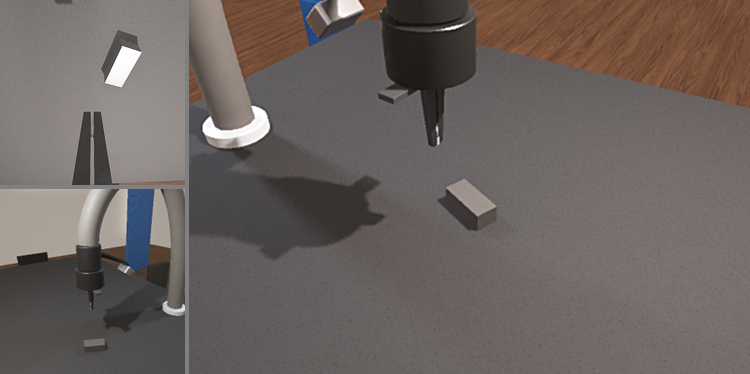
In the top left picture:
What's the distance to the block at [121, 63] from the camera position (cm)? 22.0 cm
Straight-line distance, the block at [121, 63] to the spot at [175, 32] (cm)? 8.5 cm
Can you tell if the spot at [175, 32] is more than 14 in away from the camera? no
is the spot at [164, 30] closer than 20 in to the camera yes
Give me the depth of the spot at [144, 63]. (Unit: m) 0.246 m
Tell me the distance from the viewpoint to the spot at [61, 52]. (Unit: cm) 23.5 cm
